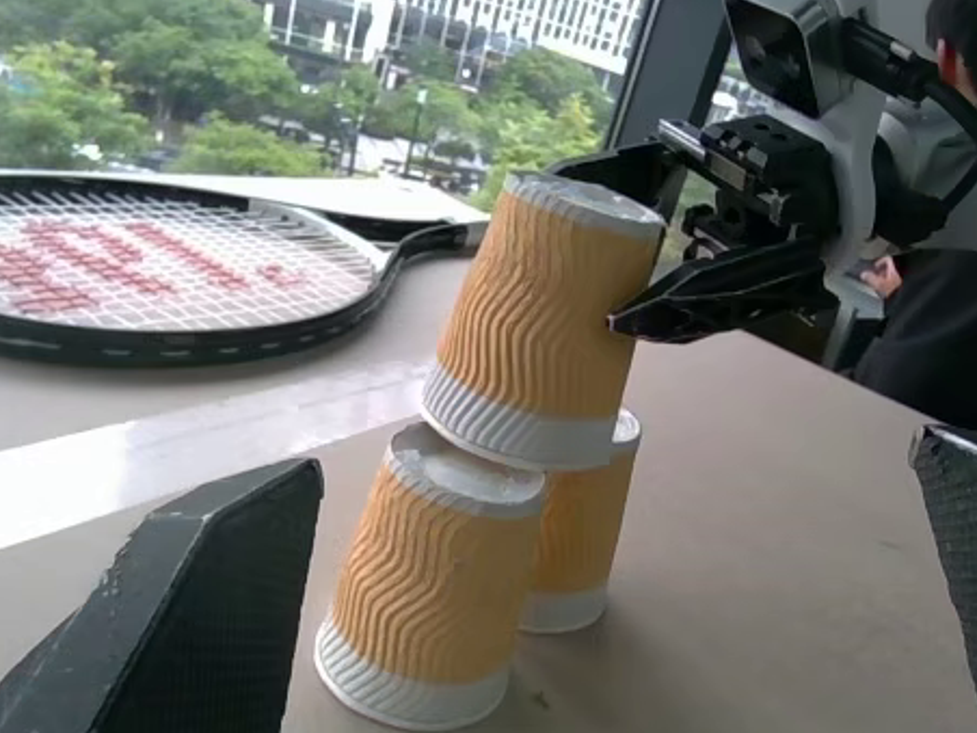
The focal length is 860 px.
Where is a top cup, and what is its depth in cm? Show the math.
Pixel: (528, 377)
Endpoints: (458, 302), (635, 344)
Apparent size = √((635 − 458)² + (344 − 302)²) = 182 px
Physical size ≈ 5.8 cm
Depth = focal length × physical size / apparent size = 860 × 5.8 / 182 = 27.4 cm
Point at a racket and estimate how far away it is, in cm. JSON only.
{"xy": [24, 267], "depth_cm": 47.5}
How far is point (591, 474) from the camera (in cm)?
32.3
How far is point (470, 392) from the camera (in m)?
0.270
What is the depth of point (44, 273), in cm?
47.5
